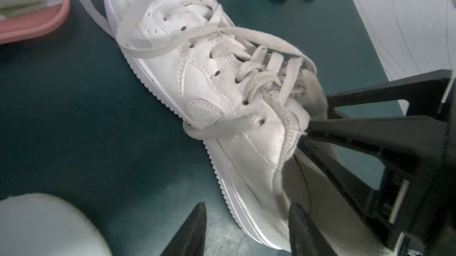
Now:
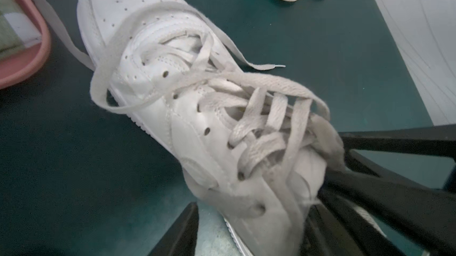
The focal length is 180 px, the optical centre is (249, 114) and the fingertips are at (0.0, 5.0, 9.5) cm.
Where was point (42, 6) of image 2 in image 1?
out of view
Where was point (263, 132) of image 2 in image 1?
[264, 70]
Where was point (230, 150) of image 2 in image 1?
[236, 84]
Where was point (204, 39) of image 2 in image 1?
[215, 9]
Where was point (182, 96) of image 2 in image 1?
[197, 46]
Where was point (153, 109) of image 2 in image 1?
[168, 59]
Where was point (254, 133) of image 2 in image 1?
[257, 69]
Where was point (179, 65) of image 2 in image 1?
[196, 21]
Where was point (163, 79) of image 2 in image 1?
[181, 32]
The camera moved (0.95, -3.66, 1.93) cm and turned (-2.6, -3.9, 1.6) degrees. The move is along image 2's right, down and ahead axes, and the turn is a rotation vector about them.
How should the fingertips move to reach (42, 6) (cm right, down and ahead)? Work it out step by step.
Match in image 1: out of view, so can't triangulate
Depth ≈ 13.3 cm
Right of the camera ≈ -15.5 cm
Down from the camera ≈ -7.6 cm
Offset = (right, down, depth) − fingertips = (-15.5, -7.6, 13.3) − (0.0, 5.0, 9.5) = (-15.5, -12.6, 3.8) cm
Between the fingers? no
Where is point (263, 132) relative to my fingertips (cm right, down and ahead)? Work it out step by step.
Match in image 1: (264, 70)
Lens distortion: small
Without the rotation = (264, 70) rotated by (2.6, 3.9, -1.6) degrees = (275, 60)
Parallax in y = 60 − 132 = -72 px
Pixels from centre = 60 − 114 = -54 px
Depth = (focal length × move down − pixels from centre × move ahead) ÷ parallax = (180 × (-3.66) − (-54) × 1.93) ÷ (-72) = (-658.8 − (-104.22)) ÷ (-72) = -554.58 ÷ (-72) = 7.7 cm
Right of the camera = (x − centre x) × depth ÷ focal length = (263 − 249) × 7.7 ÷ 180 = 0.6 cm
Down from the camera = (y − centre y) × depth ÷ focal length = (132 − 114) × 7.7 ÷ 180 = 0.8 cm
Offset = (right, down, depth) − fingertips = (0.6, 0.8, 7.7) − (0.0, 5.0, 9.5) = (0.6, -4.2, -1.8) cm
Between the fingers? no
